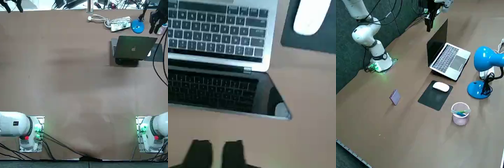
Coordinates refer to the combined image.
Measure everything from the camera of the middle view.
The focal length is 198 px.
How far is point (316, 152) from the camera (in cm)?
59.2
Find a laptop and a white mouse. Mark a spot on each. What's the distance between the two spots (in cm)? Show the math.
Laptop: pixel (198, 26), depth: about 39.1 cm
White mouse: pixel (313, 5), depth: about 39.9 cm
Gap across the image: about 23.7 cm
Depth gap = 39.9 - 39.1 = 0.8 cm
Distance = sqrt(gap across the image^2 + depth gap^2) = sqrt(23.7^2 + 0.8^2) = 23.7 cm
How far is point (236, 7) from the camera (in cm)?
38.1
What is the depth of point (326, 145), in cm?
57.8
